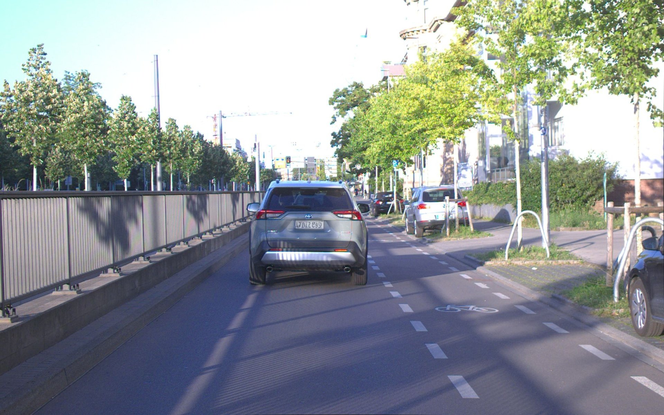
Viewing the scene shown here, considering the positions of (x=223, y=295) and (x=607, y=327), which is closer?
(x=607, y=327)

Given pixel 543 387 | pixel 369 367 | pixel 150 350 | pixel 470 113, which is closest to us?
pixel 543 387

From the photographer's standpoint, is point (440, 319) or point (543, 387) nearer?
point (543, 387)

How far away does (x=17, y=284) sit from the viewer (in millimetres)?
9523

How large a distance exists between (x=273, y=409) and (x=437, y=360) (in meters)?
2.69

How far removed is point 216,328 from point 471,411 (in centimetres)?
514

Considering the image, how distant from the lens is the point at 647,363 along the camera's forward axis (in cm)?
1062

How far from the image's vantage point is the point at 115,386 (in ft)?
29.8

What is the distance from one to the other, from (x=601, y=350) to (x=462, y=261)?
45.8 ft

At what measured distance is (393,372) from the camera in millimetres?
9813

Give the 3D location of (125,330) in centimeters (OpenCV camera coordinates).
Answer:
(-197, 121, 1138)

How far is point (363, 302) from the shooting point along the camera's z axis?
15857mm

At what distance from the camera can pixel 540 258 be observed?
77.2 ft

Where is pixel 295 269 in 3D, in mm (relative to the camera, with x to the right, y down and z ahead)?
(-500, 975, 17481)

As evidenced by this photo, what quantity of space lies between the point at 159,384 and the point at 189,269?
33.9 ft

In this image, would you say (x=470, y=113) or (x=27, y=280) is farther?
(x=470, y=113)

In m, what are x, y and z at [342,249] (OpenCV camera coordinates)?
(0.19, 0.67, 17.22)

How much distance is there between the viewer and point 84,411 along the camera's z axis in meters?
8.10

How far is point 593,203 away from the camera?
38388 mm

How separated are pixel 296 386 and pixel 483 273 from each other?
43.1 ft

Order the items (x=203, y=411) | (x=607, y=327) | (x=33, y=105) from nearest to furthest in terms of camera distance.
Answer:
(x=203, y=411), (x=607, y=327), (x=33, y=105)

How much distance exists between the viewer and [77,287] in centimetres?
1164

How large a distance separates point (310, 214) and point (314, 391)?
28.0ft
